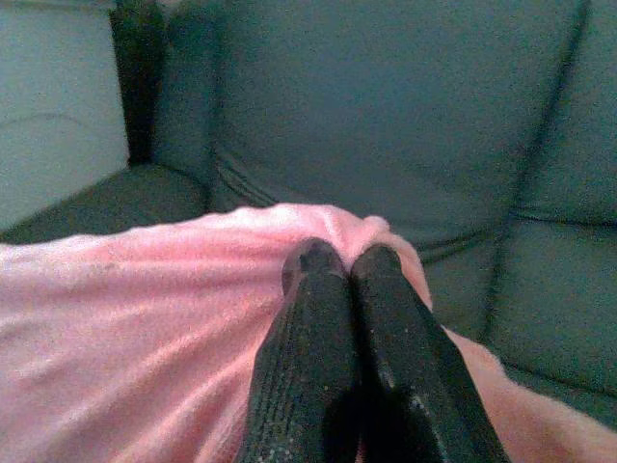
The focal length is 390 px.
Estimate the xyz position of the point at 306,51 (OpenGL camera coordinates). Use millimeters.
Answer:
(-7, 253, -557)

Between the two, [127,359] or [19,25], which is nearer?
[127,359]

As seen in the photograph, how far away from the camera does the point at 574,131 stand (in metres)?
0.551

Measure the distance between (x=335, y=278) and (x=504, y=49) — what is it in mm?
565

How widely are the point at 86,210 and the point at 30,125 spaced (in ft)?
0.438

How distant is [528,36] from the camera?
51.8 centimetres

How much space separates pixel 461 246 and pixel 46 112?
63.0cm

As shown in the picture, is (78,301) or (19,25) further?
(19,25)

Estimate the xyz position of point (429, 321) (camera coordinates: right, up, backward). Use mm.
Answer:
(21, -16, -70)

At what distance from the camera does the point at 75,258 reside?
0.107 m

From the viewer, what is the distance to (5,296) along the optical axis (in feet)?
0.325

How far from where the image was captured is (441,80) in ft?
1.738

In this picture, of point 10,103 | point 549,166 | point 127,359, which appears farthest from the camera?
point 549,166

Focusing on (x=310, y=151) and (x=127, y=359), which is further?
(x=310, y=151)

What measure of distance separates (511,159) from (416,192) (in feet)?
0.468

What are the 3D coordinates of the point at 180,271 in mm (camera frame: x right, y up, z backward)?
(-36, -12, -107)

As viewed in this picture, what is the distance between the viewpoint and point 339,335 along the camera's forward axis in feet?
0.206

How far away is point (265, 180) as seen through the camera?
2.045 ft

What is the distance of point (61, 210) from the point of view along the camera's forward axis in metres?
0.572

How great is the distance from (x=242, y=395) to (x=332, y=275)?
0.033m

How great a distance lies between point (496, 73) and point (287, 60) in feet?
0.946

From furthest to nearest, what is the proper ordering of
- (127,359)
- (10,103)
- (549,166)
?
(549,166) → (10,103) → (127,359)

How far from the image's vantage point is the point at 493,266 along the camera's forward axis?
625mm
